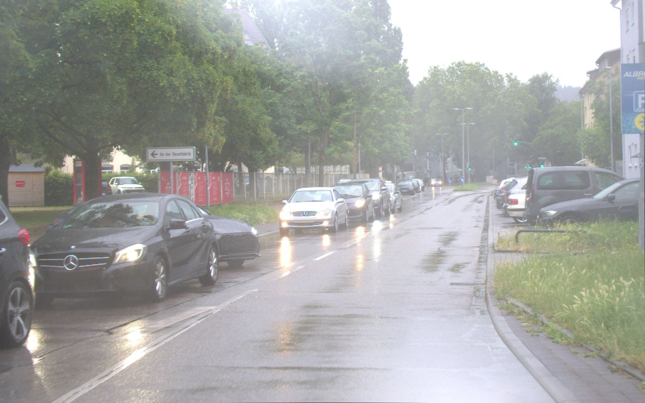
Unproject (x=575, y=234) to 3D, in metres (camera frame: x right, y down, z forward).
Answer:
(5.07, 0.73, 22.88)

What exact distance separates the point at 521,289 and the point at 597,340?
4.34m

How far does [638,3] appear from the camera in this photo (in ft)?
227

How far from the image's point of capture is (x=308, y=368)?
9.66 metres

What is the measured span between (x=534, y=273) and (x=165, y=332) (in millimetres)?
5174

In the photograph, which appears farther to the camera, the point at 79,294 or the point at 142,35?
the point at 142,35

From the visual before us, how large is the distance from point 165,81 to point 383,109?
3513 cm

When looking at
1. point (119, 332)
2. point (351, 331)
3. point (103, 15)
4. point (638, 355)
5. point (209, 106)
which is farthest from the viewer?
point (209, 106)

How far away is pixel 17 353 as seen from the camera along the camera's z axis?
10772 millimetres

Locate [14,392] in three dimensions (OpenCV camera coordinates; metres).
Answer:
(-2.33, 1.48, 8.77)

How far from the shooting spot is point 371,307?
46.4 feet

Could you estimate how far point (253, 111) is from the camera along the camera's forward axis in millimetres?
53506

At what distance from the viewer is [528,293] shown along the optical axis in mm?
14243

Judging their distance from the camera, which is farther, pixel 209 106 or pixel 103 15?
pixel 209 106

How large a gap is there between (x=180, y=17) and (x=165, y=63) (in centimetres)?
312

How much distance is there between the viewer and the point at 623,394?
8.23m

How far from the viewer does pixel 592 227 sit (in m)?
23.7

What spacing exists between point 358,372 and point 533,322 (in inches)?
135

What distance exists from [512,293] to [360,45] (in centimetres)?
4019

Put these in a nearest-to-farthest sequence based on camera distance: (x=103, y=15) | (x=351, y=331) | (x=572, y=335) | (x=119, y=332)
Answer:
(x=572, y=335) → (x=351, y=331) → (x=119, y=332) → (x=103, y=15)

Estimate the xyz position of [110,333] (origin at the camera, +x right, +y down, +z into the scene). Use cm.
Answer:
(-222, 144, 1219)

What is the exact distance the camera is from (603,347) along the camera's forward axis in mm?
9993

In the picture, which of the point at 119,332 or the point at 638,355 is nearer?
the point at 638,355
